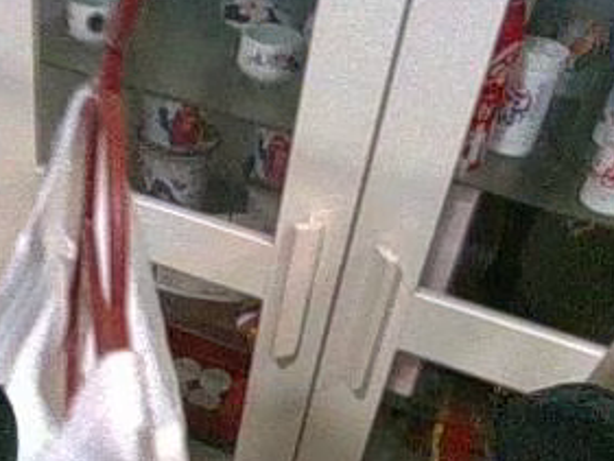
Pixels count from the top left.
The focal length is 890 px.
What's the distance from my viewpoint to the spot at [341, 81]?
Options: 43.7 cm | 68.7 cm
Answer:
68.7 cm
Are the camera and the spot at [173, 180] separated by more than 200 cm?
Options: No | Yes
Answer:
No
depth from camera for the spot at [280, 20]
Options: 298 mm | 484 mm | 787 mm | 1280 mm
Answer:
787 mm
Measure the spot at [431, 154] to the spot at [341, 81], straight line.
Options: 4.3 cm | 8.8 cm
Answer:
8.8 cm
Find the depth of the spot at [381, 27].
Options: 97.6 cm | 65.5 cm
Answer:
65.5 cm
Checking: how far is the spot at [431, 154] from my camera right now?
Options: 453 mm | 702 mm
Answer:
702 mm
